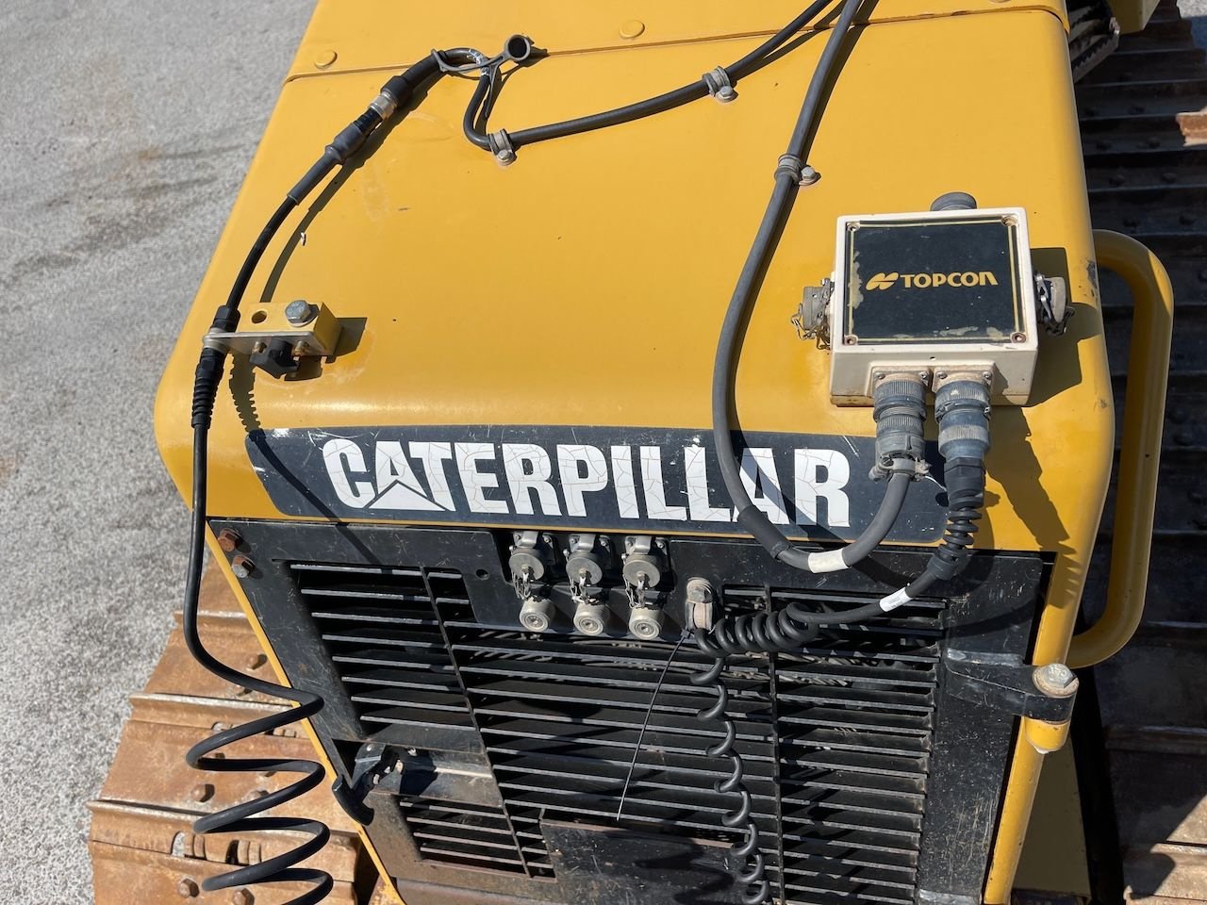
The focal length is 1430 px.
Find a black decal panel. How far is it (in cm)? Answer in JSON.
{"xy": [581, 478], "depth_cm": 114.8}
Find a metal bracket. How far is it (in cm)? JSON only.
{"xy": [281, 340], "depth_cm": 116.5}
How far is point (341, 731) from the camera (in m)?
1.416
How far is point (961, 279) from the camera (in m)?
1.039
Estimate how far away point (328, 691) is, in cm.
137.2
